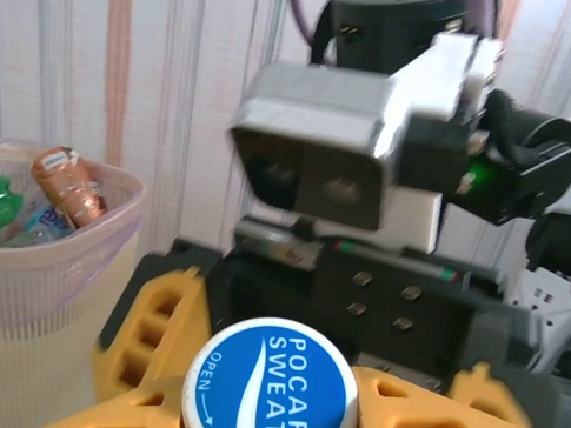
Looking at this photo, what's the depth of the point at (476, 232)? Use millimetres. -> 743 millimetres or so.
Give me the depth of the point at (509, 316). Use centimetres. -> Its depth is about 13.6 centimetres.
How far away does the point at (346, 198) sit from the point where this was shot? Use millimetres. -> Its depth is about 123 millimetres.
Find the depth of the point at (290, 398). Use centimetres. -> About 7.3 centimetres from the camera.
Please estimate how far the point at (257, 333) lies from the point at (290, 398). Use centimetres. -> Somewhere around 1.3 centimetres.
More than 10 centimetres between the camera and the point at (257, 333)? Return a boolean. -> false
